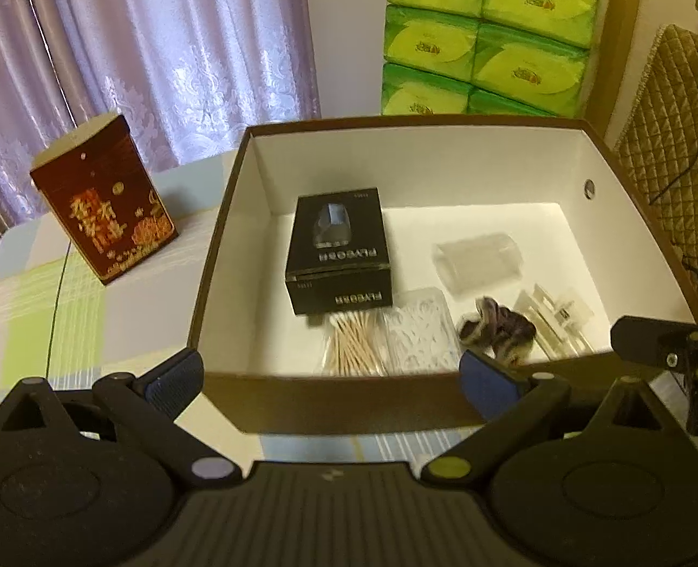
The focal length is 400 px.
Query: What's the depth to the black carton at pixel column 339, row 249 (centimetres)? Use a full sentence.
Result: The distance from the camera to the black carton at pixel column 339, row 249 is 31.2 centimetres.
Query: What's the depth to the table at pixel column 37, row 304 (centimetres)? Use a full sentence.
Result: The distance from the camera to the table at pixel column 37, row 304 is 37.3 centimetres.
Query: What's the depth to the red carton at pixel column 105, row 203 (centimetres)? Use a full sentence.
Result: The distance from the camera to the red carton at pixel column 105, row 203 is 32.0 centimetres.
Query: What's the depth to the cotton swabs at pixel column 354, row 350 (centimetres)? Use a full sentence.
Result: The distance from the camera to the cotton swabs at pixel column 354, row 350 is 30.9 centimetres.
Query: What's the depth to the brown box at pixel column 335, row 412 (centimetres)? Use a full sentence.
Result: The distance from the camera to the brown box at pixel column 335, row 412 is 24.0 centimetres.
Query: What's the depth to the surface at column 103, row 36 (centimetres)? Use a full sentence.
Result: The distance from the camera to the surface at column 103, row 36 is 88.5 centimetres.
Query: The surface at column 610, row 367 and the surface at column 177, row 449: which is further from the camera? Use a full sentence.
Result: Between the surface at column 610, row 367 and the surface at column 177, row 449, the object deeper in the scene is the surface at column 610, row 367.
